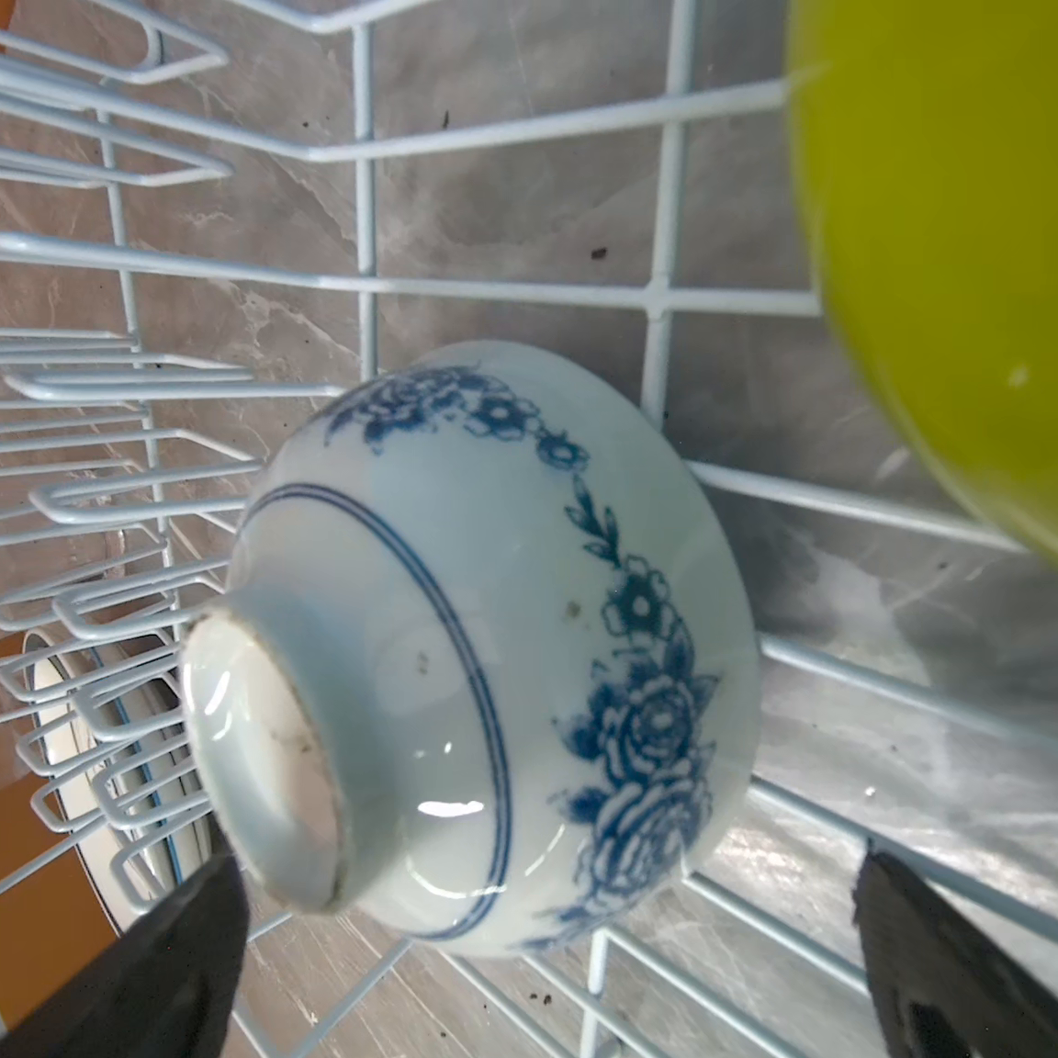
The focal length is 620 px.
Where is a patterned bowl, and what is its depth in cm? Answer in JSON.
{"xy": [475, 659], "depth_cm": 8.2}
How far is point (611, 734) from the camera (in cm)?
8.7
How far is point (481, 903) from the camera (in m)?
0.089
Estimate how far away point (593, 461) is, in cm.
9.5
